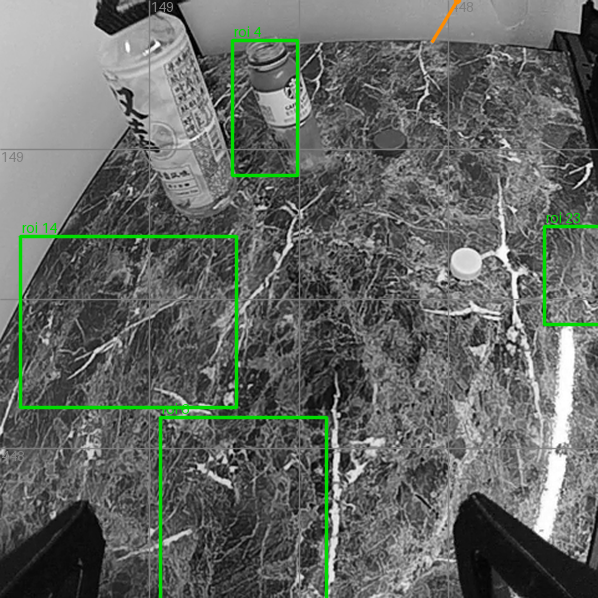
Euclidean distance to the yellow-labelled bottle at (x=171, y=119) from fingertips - 268 mm
